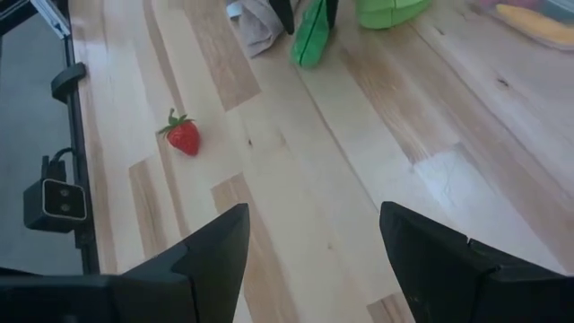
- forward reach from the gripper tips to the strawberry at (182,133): 7.5 inches
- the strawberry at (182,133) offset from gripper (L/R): 4.7 inches to the left
